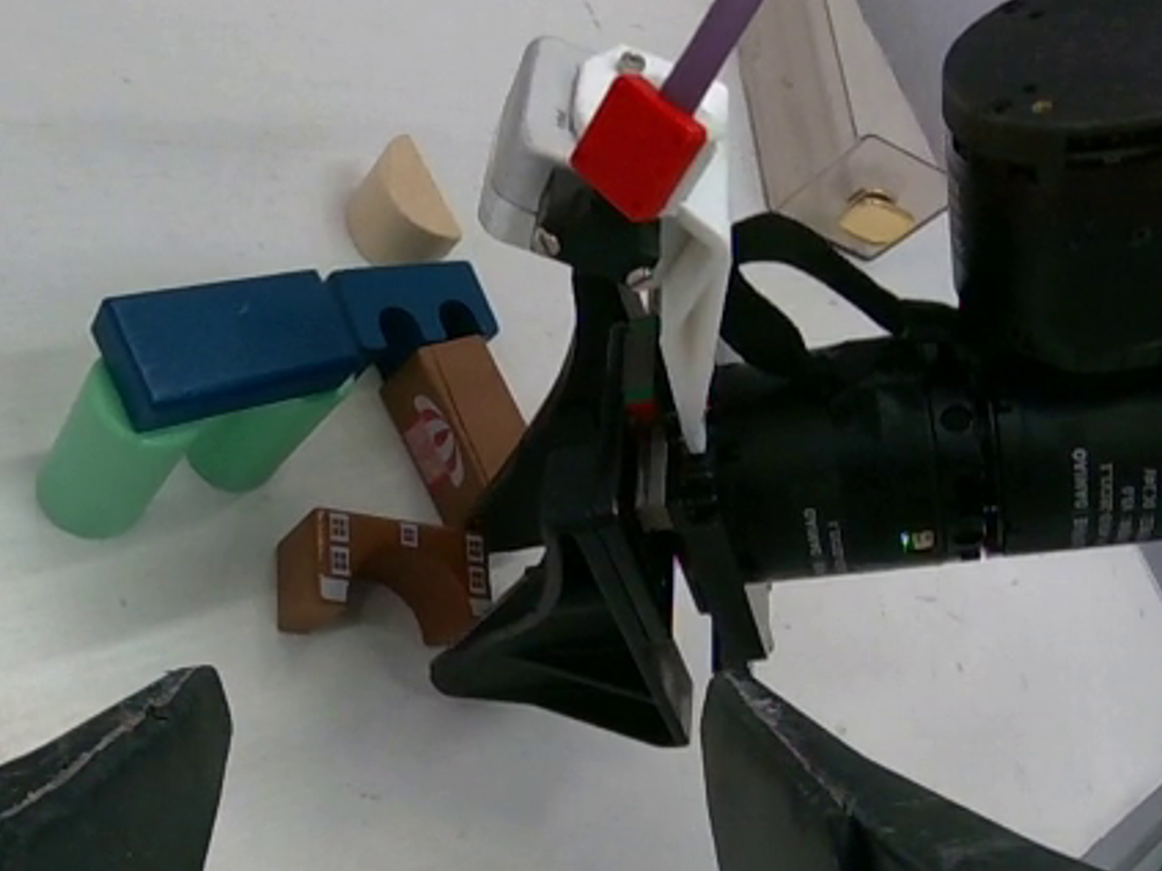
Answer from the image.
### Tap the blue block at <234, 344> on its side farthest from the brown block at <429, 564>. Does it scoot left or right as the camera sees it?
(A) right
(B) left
A

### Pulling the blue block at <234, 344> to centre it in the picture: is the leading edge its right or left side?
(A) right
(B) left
A

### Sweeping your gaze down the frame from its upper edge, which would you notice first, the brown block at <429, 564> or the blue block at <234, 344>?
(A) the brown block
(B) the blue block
B

